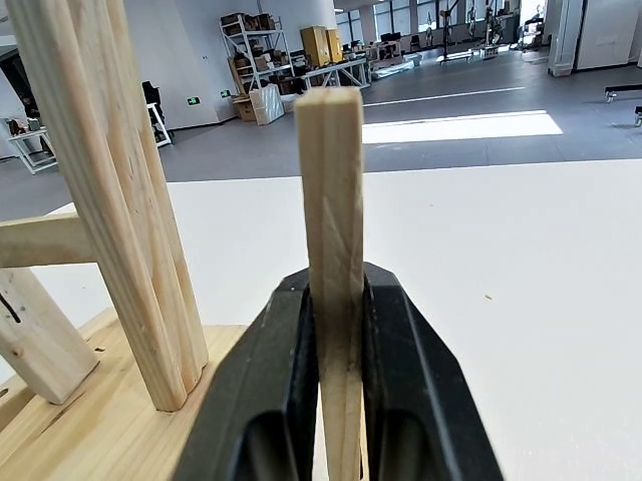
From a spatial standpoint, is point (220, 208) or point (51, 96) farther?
point (220, 208)

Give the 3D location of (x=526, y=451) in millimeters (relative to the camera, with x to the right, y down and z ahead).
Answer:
(97, 99, 153)

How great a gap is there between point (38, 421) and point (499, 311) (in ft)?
1.057

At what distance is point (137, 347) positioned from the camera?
15.7 cm

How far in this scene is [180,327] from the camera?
0.169 m

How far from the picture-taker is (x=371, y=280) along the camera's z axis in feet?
0.259

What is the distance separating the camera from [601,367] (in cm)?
17.9

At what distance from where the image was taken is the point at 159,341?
156 mm

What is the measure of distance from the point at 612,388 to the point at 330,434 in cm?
17.3

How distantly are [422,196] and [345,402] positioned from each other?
357 mm

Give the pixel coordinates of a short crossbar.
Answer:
[331, 200]

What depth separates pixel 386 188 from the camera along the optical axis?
447mm

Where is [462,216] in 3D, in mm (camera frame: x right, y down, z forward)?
(146, -43, 344)

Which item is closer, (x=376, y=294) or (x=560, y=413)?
(x=376, y=294)

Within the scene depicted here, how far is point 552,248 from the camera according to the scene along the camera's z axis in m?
0.273

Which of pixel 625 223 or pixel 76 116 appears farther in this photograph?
pixel 625 223

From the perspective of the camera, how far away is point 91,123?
0.358 feet

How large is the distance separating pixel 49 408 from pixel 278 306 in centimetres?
23.5
